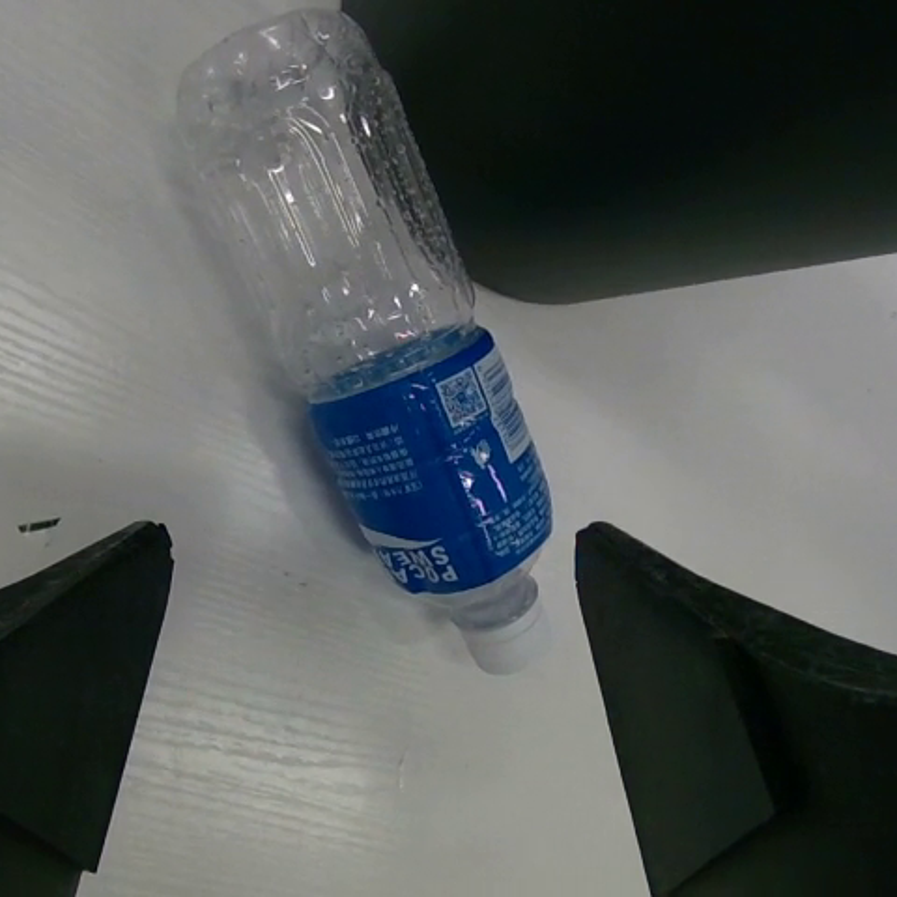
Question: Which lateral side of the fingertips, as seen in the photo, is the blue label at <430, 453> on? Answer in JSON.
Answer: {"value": "right"}

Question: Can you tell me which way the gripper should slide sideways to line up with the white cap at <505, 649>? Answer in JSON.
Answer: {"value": "right"}

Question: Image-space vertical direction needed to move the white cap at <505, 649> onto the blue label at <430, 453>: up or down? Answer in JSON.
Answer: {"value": "up"}

